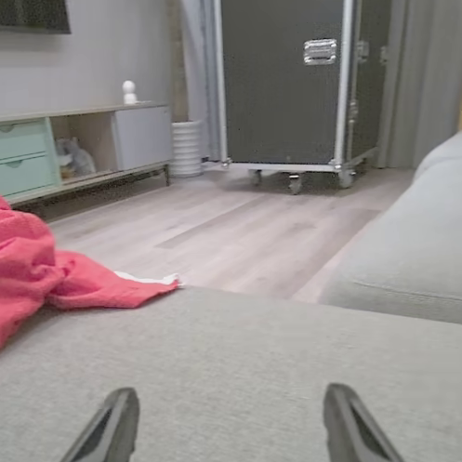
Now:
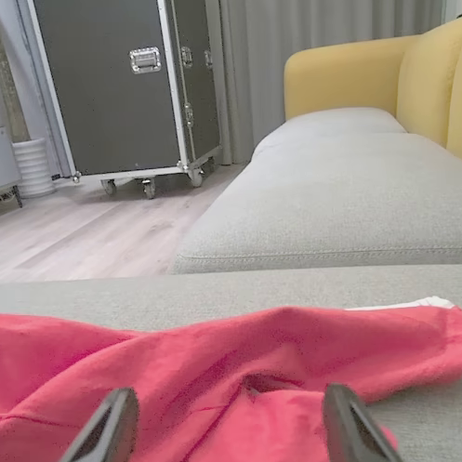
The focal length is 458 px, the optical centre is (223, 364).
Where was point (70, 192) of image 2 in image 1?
[216, 177]
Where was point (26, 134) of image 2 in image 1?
[186, 115]
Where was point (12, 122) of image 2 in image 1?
[176, 102]
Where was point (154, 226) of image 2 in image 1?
[296, 224]
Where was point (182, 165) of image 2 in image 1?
[334, 164]
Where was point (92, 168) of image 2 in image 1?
[243, 157]
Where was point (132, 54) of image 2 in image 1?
[307, 44]
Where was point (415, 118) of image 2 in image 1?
out of view
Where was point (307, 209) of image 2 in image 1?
out of view
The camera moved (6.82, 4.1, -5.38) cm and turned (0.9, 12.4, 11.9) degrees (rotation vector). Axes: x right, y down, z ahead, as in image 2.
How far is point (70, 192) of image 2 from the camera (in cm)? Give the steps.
Match in image 1: (216, 177)
Lens distortion: small
Without the rotation = (216, 177) rotated by (-0.9, -12.4, -11.9) degrees = (77, 195)
Parallax in x = 77 - 70 = 7 px, too small to triangulate
Estimated depth ≈ 325.3 cm
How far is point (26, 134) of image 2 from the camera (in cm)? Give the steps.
Match in image 1: (186, 115)
Lens distortion: small
Without the rotation = (186, 115) rotated by (-0.9, -12.4, -11.9) degrees = (31, 135)
Parallax in x = 31 - 26 = 5 px, too small to triangulate
Estimated depth ≈ 320.3 cm
